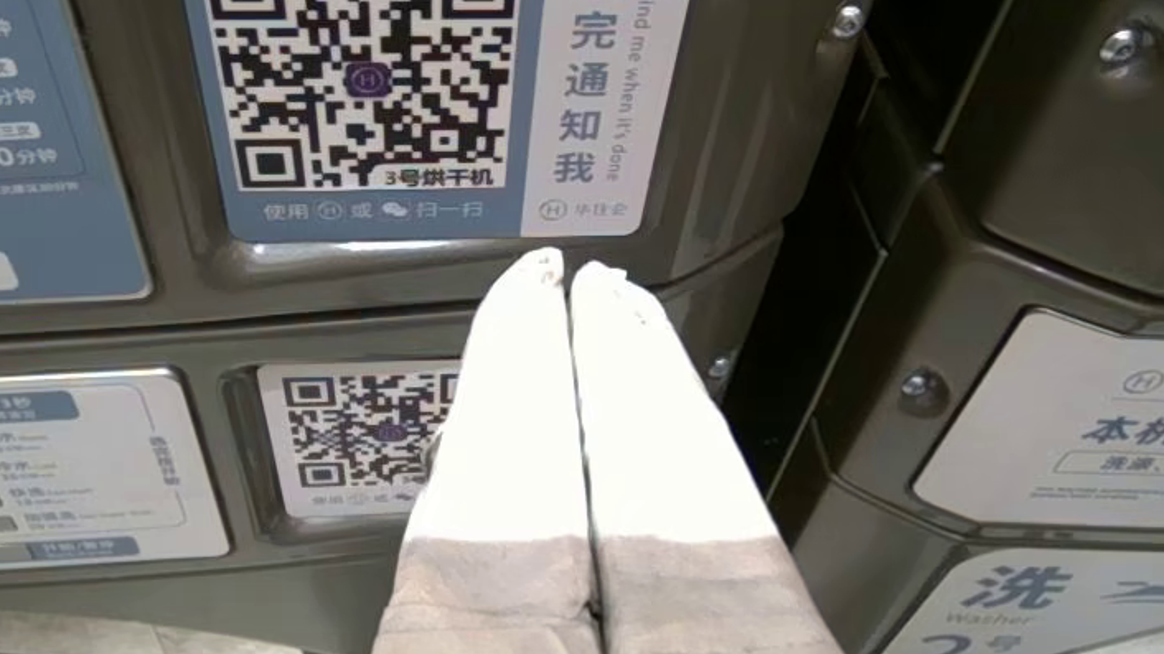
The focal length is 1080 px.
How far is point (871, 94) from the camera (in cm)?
36.5
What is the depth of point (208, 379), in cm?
30.3
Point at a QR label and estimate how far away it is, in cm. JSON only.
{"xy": [360, 32], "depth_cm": 22.6}
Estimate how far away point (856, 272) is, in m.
0.38
